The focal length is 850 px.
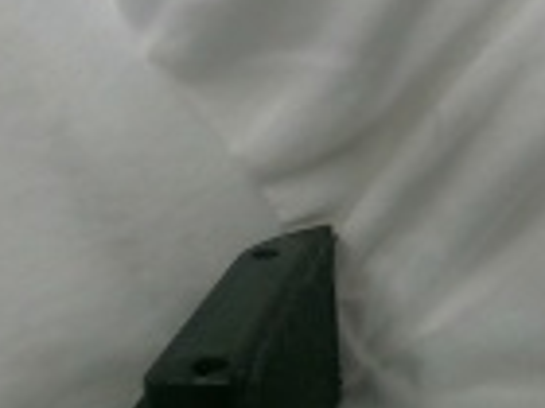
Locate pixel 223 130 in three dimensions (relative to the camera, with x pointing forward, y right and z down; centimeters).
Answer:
(13.9, -0.7, -1.1)

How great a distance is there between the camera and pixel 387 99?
132mm

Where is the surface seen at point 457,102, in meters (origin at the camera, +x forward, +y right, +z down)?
(0.126, 0.028, -0.015)

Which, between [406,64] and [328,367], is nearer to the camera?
[328,367]

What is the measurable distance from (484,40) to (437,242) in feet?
0.125

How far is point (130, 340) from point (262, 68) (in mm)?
49

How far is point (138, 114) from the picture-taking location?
14.4 cm

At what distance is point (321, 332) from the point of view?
0.094 m

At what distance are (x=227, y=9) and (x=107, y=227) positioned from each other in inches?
1.66

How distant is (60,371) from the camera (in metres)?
0.120

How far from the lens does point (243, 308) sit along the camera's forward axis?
0.277 feet

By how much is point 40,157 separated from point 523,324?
0.263 feet

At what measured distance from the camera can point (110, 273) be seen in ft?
0.416

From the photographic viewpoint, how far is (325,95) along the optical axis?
13.4cm

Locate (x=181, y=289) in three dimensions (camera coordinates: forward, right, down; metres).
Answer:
(0.122, -0.012, 0.012)

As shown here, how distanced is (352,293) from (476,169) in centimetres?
2.5

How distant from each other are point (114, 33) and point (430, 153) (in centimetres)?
6.4

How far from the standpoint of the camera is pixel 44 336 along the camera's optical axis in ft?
0.403

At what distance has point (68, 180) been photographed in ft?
0.454
